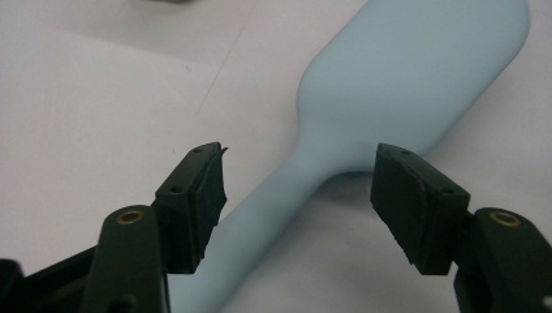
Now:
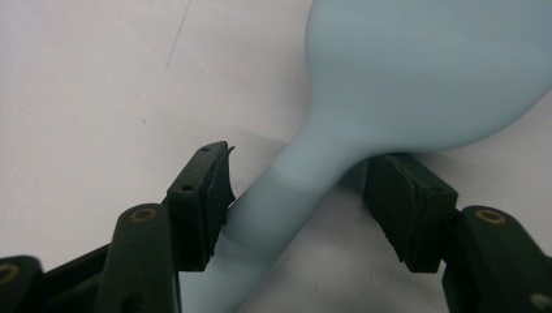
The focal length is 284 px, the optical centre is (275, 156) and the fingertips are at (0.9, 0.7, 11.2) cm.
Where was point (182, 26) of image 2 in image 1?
[212, 88]
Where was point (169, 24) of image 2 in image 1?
[202, 85]
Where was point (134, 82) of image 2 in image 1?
[170, 124]
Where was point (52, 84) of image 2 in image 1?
[106, 122]
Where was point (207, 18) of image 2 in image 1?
[231, 83]
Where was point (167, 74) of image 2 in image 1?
[196, 120]
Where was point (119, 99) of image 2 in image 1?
[156, 135]
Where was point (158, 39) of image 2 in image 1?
[192, 95]
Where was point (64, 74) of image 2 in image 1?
[116, 116]
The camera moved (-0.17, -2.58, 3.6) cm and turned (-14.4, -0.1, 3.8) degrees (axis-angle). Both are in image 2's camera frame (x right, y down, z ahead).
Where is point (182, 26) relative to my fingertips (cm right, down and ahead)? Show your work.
Match in image 1: (212, 88)
Lens distortion: small
Without the rotation = (212, 88) rotated by (14.4, 0.1, -3.8) degrees = (199, 11)
Disparity in x = 199 - 182 = 17 px
Pixels from centre = 199 - 275 = -76 px
Depth = (focal length * move right - pixels from centre * move ahead) / disparity = (284 * (-0.17) - (-76) * 3.6) / 17 = (-48.28 - (-273.6)) / 17 = 225.32 / 17 = 13.3 cm
Right of the camera = (x - centre x) * depth / focal length = (182 - 275) * 13.3 / 284 = -4.4 cm
Down from the camera = (y - centre y) * depth / focal length = (26 - 156) * 13.3 / 284 = -6.1 cm
From the fingertips = (right, down, depth) - fingertips = (-4.4, -6.1, 13.3) - (0.9, 0.7, 11.2) = (-5.3, -6.8, 2.1) cm
Between the fingers? no
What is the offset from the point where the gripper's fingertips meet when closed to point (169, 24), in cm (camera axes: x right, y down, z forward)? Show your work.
Match in image 1: (202, 85)
Lens distortion: small
Without the rotation = (202, 85) rotated by (14.4, 0.1, -3.8) degrees = (188, 8)
Disparity in x = 188 - 169 = 19 px
Pixels from centre = 188 - 275 = -87 px
Depth = (focal length * move right - pixels from centre * move ahead) / disparity = (284 * (-0.17) - (-87) * 3.6) / 19 = (-48.28 - (-313.2)) / 19 = 264.92 / 19 = 13.9 cm
Right of the camera = (x - centre x) * depth / focal length = (169 - 275) * 13.9 / 284 = -5.2 cm
Down from the camera = (y - centre y) * depth / focal length = (24 - 156) * 13.9 / 284 = -6.5 cm
From the fingertips = (right, down, depth) - fingertips = (-5.2, -6.5, 13.9) - (0.9, 0.7, 11.2) = (-6.1, -7.2, 2.7) cm
Between the fingers? no
